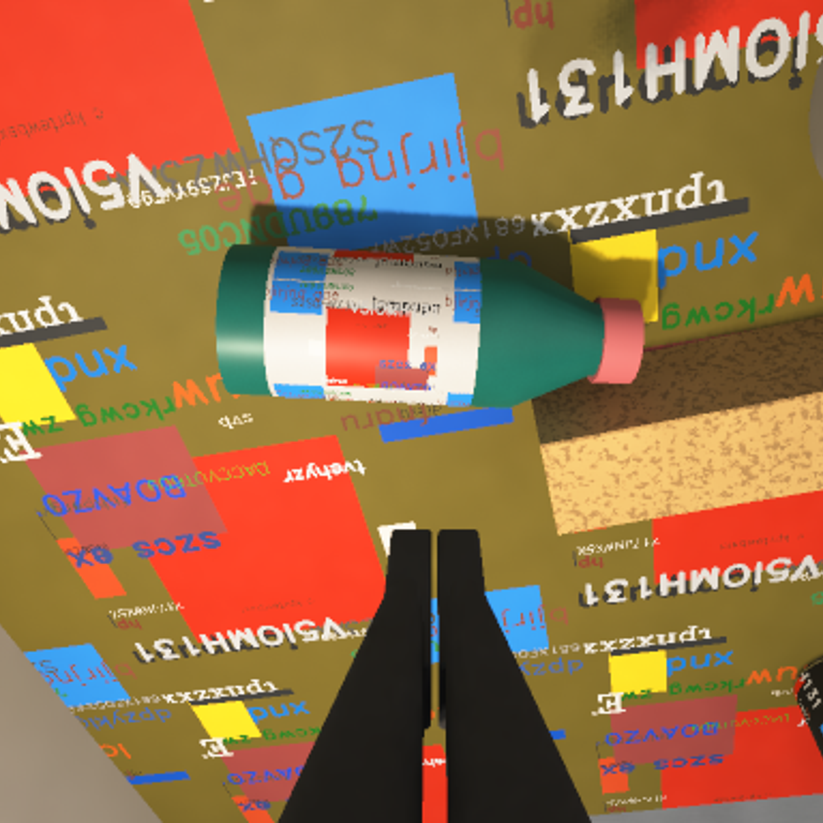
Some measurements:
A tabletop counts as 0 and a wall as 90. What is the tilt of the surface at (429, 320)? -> ~36°.
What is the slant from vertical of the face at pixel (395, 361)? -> ~85°.
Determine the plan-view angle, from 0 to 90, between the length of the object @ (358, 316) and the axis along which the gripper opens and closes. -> ~4°.
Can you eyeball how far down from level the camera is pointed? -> ~55°.
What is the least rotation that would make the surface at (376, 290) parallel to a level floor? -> ~56°.
